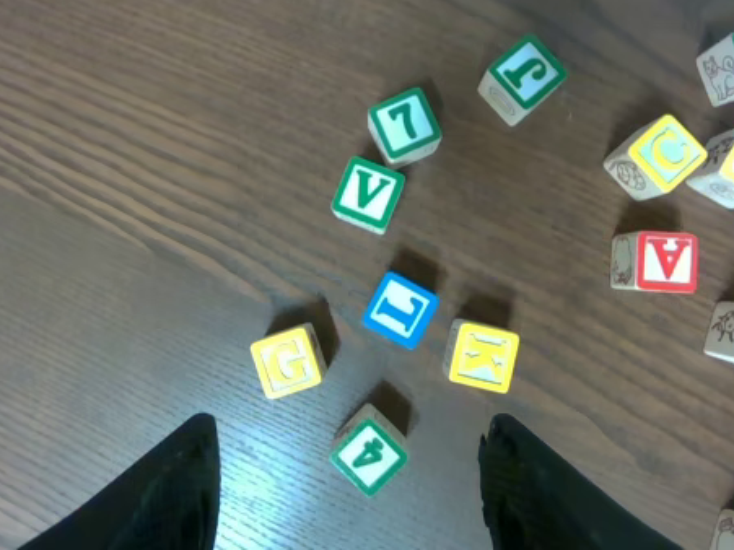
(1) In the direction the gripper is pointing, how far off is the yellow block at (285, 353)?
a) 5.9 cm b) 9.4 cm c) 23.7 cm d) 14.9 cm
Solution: d) 14.9 cm
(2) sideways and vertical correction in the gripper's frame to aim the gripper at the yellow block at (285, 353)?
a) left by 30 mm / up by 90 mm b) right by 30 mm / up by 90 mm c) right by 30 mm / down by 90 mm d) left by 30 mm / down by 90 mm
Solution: d) left by 30 mm / down by 90 mm
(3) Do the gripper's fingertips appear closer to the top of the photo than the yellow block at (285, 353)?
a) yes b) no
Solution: b) no
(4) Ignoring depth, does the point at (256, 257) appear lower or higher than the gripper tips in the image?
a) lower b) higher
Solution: b) higher
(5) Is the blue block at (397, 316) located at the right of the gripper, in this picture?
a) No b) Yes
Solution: b) Yes
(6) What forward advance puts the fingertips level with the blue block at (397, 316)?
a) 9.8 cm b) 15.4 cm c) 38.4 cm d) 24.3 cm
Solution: b) 15.4 cm
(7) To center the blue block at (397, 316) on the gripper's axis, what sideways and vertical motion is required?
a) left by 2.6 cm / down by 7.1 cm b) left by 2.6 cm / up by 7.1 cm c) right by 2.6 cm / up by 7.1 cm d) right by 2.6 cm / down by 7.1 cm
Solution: d) right by 2.6 cm / down by 7.1 cm
